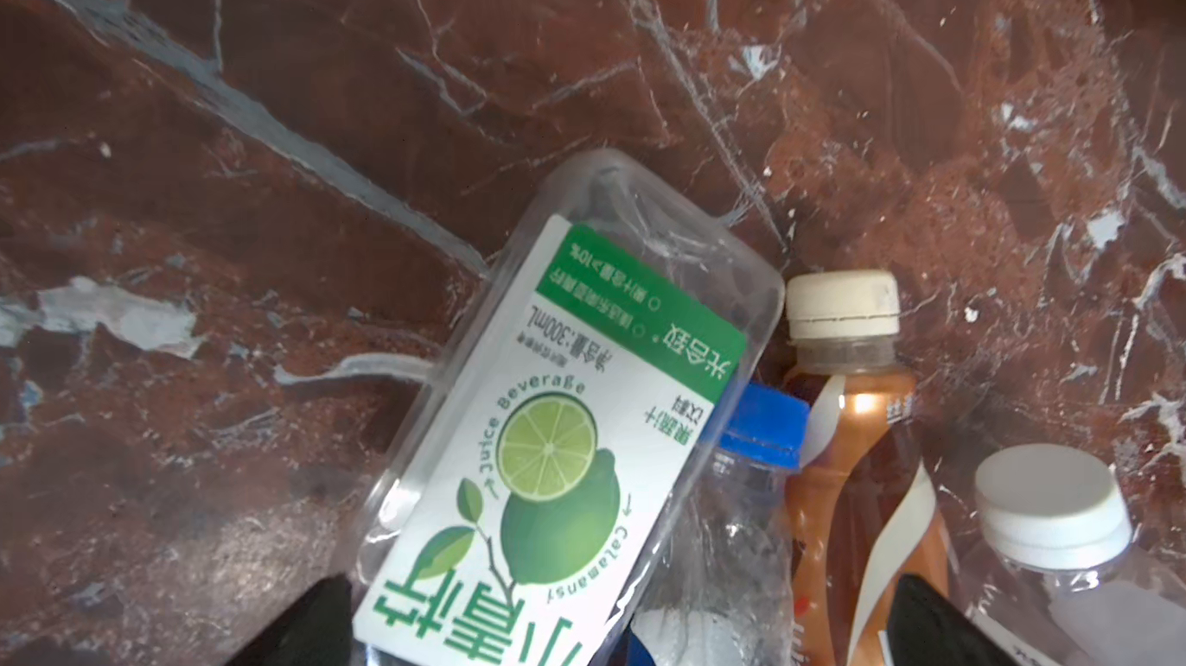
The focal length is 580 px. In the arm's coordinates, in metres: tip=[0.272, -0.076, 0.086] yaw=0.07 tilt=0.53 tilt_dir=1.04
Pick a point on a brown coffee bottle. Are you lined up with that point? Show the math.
Brown coffee bottle: at (860, 484)
Where the gripper would land: (557, 517)
Error right in the image ≈ 0.086 m
Error up in the image ≈ -0.003 m
Image right, in the arm's axes = (cos(yaw), sin(yaw)) = (cos(0.07), sin(0.07)) = (0.998, 0.070)
Image up, in the arm's axes = (-sin(yaw), cos(yaw)) = (-0.070, 0.998)
Move = error right × image right + error up × image up = 0.086 × (0.998, 0.070) + (-0.003) × (-0.070, 0.998) = (0.086, 0.003) m
New position = tip + move = (0.272, -0.076) + (0.086, 0.003) = (0.358, -0.073) m
Length of the move = √(0.086² + 0.003²) = 0.086 m
Lined up (within 0.02 m)? 0.086 ≥ 0.02, so no
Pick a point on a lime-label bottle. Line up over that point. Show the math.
Lime-label bottle: at (555, 449)
Where the gripper would land: (557, 517)
Error right in the image ≈ -0.001 m
Error up in the image ≈ 0.015 m
Image right, in the arm's axes = (cos(yaw), sin(yaw)) = (cos(0.07), sin(0.07)) = (0.998, 0.070)
Image up, in the arm's axes = (-sin(yaw), cos(yaw)) = (-0.070, 0.998)
Move = error right × image right + error up × image up = -0.001 × (0.998, 0.070) + 0.015 × (-0.070, 0.998) = (-0.002, 0.015) m
New position = tip + move = (0.272, -0.076) + (-0.002, 0.015) = (0.270, -0.061) m
Length of the move = √((-0.002)² + 0.015²) = 0.015 m
Lined up before moving (within 0.02 m)? 0.015 < 0.02, so yes
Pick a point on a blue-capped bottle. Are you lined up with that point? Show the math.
Blue-capped bottle: at (717, 619)
Where the gripper would land: (557, 517)
Error right in the image ≈ 0.039 m
Error up in the image ≈ -0.027 m
Image right, in the arm's axes = (cos(yaw), sin(yaw)) = (cos(0.07), sin(0.07)) = (0.998, 0.070)
Image up, in the arm's axes = (-sin(yaw), cos(yaw)) = (-0.070, 0.998)
Move = error right × image right + error up × image up = 0.039 × (0.998, 0.070) + (-0.027) × (-0.070, 0.998) = (0.041, -0.024) m
New position = tip + move = (0.272, -0.076) + (0.041, -0.024) = (0.313, -0.100) m
Length of the move = √(0.041² + (-0.024)²) = 0.048 m
Lined up (within 0.02 m)? 0.048 ≥ 0.02, so no
